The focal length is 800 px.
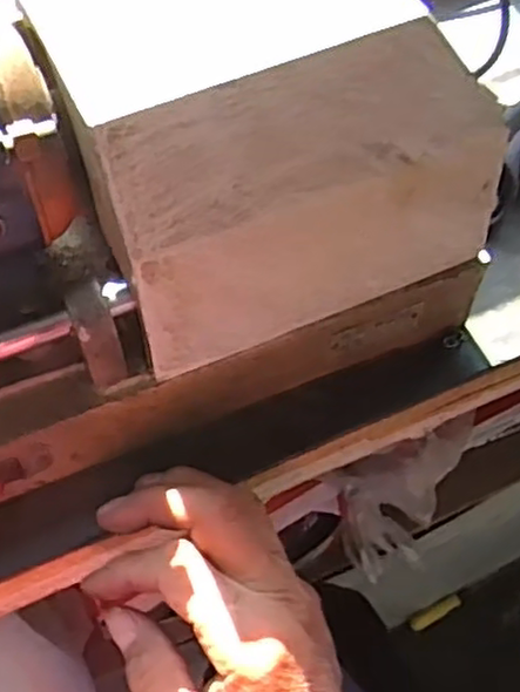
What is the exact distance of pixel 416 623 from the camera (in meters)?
1.005

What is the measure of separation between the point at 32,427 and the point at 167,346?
0.063 metres

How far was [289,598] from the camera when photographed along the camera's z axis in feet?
1.014

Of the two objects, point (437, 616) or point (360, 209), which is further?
point (437, 616)

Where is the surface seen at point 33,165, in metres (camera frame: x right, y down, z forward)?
(-0.075, -0.059, 0.261)

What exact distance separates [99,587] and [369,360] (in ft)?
0.506

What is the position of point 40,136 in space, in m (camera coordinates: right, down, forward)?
(-0.070, -0.067, 0.253)

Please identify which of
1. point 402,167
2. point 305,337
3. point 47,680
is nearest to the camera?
point 402,167

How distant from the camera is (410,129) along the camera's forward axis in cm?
28.2

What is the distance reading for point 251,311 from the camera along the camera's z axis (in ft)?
1.015

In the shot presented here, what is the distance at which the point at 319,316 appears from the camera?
328 mm

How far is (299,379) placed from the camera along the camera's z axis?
360mm

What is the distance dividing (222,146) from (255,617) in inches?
6.66

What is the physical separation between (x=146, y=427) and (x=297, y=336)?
0.074m

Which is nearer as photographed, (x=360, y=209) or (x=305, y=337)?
(x=360, y=209)

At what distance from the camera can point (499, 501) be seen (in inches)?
37.97

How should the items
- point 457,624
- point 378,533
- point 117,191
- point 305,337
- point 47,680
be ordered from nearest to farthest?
point 117,191, point 305,337, point 47,680, point 378,533, point 457,624

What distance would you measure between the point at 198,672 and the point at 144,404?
0.357 feet

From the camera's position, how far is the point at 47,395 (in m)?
0.313

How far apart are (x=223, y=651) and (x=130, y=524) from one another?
6.2 centimetres

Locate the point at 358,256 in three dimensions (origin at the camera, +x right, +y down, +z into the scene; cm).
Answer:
(3.7, -3.4, 30.9)

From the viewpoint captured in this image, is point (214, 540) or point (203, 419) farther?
point (203, 419)

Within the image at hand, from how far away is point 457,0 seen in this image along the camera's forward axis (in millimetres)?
507
